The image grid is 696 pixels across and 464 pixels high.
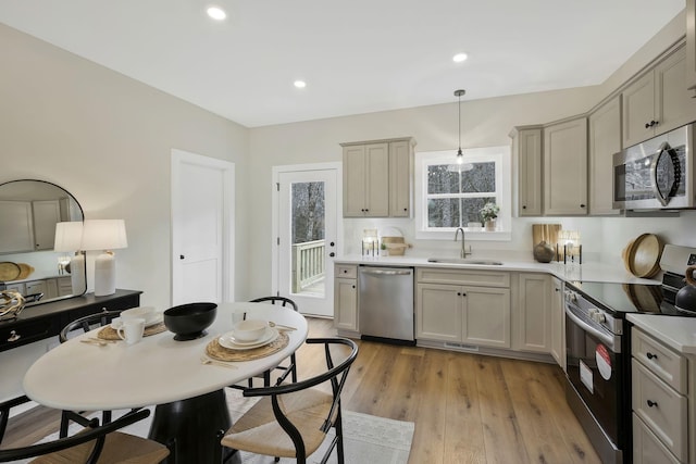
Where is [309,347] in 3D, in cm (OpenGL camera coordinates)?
(-43, -129, -344)

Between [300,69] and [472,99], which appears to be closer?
[300,69]

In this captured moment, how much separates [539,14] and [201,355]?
9.96 feet

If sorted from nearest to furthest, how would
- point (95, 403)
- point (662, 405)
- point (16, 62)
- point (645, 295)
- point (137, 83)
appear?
point (95, 403)
point (662, 405)
point (645, 295)
point (16, 62)
point (137, 83)

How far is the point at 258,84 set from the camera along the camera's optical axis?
3318 millimetres

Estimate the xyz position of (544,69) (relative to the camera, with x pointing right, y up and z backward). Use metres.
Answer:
(1.91, 1.59, -2.98)

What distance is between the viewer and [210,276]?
4.20m

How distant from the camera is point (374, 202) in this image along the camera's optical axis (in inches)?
149

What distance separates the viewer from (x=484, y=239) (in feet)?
12.1

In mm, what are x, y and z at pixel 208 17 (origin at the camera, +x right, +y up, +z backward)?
(-1022, 1567, -2246)

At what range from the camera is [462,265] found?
315 cm

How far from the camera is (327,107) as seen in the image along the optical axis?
396cm

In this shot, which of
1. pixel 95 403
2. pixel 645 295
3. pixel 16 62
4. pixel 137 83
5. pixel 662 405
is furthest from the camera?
pixel 137 83

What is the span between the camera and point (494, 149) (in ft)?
11.9

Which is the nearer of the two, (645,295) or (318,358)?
(645,295)

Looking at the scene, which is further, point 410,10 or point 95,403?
point 410,10

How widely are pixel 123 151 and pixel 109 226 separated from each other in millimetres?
927

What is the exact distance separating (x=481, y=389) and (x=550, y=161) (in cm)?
229

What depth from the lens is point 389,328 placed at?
3424 mm

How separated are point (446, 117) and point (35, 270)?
4.27 m

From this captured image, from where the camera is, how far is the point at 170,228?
3535 mm

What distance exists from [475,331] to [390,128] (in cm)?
267

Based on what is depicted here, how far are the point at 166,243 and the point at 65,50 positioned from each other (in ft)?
6.31
